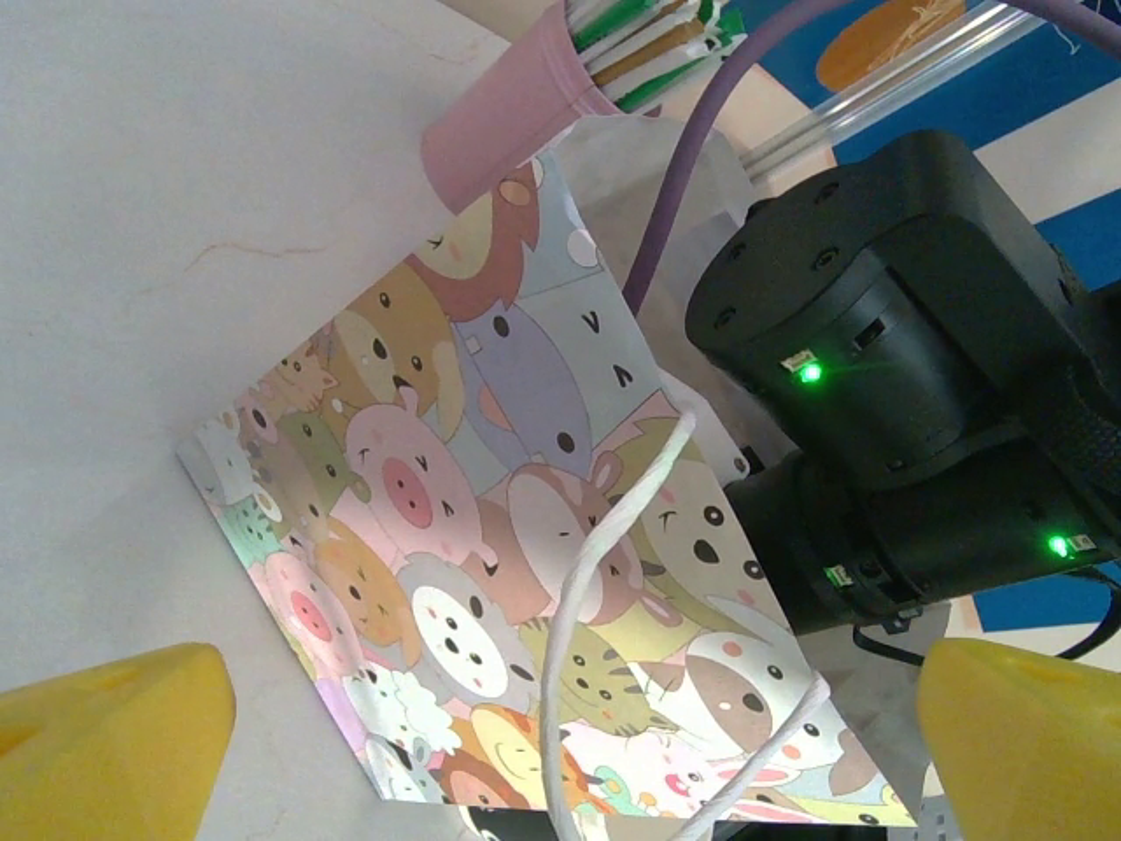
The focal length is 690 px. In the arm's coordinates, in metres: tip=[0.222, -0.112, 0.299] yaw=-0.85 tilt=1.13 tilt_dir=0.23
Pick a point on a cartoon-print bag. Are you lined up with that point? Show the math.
Cartoon-print bag: pixel (407, 486)
Where the gripper would land if lowered vertically: (72, 741)
Error right in the picture ≈ 0.043 m
Error up in the picture ≈ 0.074 m
Picture right, in the arm's axes = (cos(yaw), sin(yaw)) = (cos(-0.85), sin(-0.85)) = (0.660, -0.751)
Picture up, in the arm's axes = (-sin(yaw), cos(yaw)) = (0.751, 0.660)
Move = error right * picture right + error up * picture up = 0.043 * (0.660, -0.751) + 0.074 * (0.751, 0.660) = (0.084, 0.017) m
Target = tip + move = (0.222, -0.112) + (0.084, 0.017) = (0.306, -0.095) m
Distance to move = sqrt(0.084^2 + 0.017^2) = 0.086 m
Lined up (within 0.02 m)? 0.086 >= 0.02, so no
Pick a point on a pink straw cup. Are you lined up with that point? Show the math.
Pink straw cup: pixel (535, 91)
Where the gripper would land if lowered vertically: (72, 741)
Error right in the picture ≈ 0.129 m
Error up in the picture ≈ 0.387 m
Picture right, in the arm's axes = (cos(yaw), sin(yaw)) = (cos(-0.85), sin(-0.85)) = (0.660, -0.751)
Picture up, in the arm's axes = (-sin(yaw), cos(yaw)) = (0.751, 0.660)
Move = error right * picture right + error up * picture up = 0.129 * (0.660, -0.751) + 0.387 * (0.751, 0.660) = (0.376, 0.159) m
Target = tip + move = (0.222, -0.112) + (0.376, 0.159) = (0.598, 0.047) m
Distance to move = sqrt(0.376^2 + 0.159^2) = 0.408 m
Lined up (within 0.02 m)? 0.408 >= 0.02, so no
